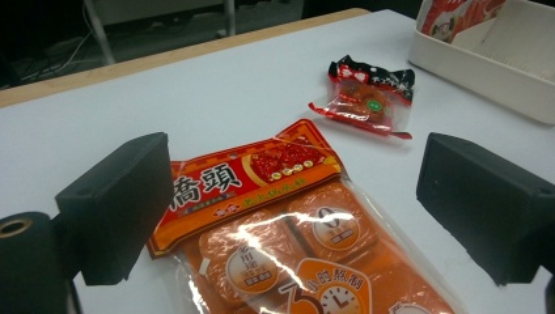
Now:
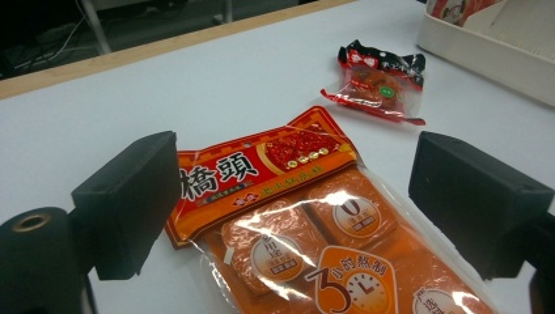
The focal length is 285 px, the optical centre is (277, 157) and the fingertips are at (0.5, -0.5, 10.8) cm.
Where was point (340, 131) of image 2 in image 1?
[326, 144]
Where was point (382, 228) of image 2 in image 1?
[361, 241]
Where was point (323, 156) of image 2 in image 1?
[308, 168]
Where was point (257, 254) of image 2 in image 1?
[232, 265]
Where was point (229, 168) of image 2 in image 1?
[213, 179]
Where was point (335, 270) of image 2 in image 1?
[311, 283]
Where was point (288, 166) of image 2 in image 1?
[272, 178]
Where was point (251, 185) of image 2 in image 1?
[234, 196]
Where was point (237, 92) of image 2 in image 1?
[228, 104]
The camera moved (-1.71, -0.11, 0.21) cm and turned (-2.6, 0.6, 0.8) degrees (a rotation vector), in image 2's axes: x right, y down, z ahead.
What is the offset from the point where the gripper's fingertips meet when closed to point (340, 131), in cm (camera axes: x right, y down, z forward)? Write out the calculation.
Match in image 1: (326, 144)
Lens distortion: small
With the camera's turn undone = (326, 144) rotated by (2.6, -0.6, -0.8) degrees = (323, 130)
Shift in x = 323 - 340 = -17 px
Pixels from centre = 323 - 277 = 46 px
Depth = (focal length * move right - pixels from centre * move ahead) / shift = (285 * (-1.71) - 46 * 0.21) / (-17) = (-487.35 - 9.66) / (-17) = -497.01 / (-17) = 29.2 cm
Right of the camera = (x - centre x) * depth / focal length = (340 - 277) * 29.2 / 285 = 6.5 cm
Down from the camera = (y - centre y) * depth / focal length = (131 - 157) * 29.2 / 285 = -2.7 cm
Offset = (right, down, depth) - fingertips = (6.5, -2.7, 29.2) - (0.5, -0.5, 10.8) = (6.0, -2.2, 18.4) cm
Between the fingers? no
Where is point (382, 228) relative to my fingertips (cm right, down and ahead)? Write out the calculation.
Match in image 1: (361, 241)
Lens distortion: small
With the camera's turn undone = (361, 241) rotated by (2.6, -0.6, -0.8) degrees = (358, 226)
Shift in x = 358 - 382 = -24 px
Pixels from centre = 358 - 277 = 81 px
Depth = (focal length * move right - pixels from centre * move ahead) / shift = (285 * (-1.71) - 81 * 0.21) / (-24) = (-487.35 - 17.01) / (-24) = -504.36 / (-24) = 21.0 cm
Right of the camera = (x - centre x) * depth / focal length = (382 - 277) * 21.0 / 285 = 7.7 cm
Down from the camera = (y - centre y) * depth / focal length = (228 - 157) * 21.0 / 285 = 5.2 cm
Offset = (right, down, depth) - fingertips = (7.7, 5.2, 21.0) - (0.5, -0.5, 10.8) = (7.2, 5.7, 10.2) cm
Between the fingers? no
